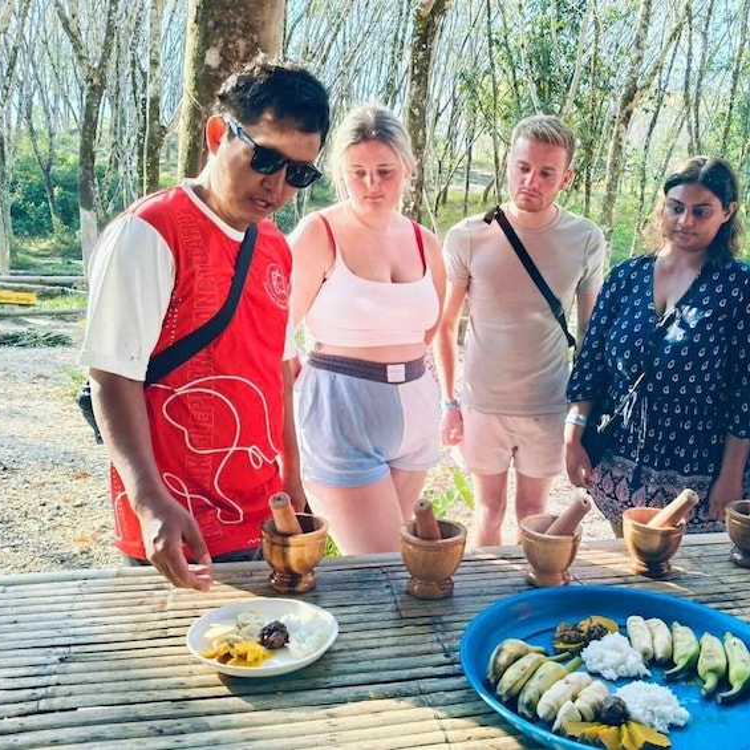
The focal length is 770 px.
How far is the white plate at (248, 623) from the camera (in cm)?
133.7
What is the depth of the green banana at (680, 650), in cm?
137.7
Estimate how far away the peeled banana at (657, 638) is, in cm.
140.5
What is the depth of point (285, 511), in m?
1.462
